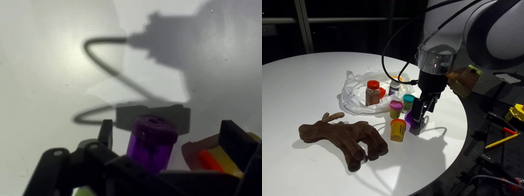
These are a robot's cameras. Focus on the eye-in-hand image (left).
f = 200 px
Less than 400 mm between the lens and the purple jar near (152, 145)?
Yes.
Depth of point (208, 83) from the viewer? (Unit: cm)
20.6 cm.
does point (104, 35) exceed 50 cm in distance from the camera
No.
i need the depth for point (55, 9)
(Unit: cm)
19.4 cm.
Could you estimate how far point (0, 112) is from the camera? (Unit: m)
0.220 m.
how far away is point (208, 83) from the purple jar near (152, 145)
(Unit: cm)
8.8 cm.
